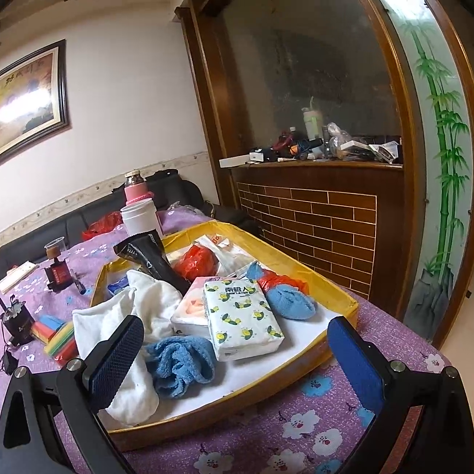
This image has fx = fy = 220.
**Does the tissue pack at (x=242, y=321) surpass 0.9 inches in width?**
Yes.

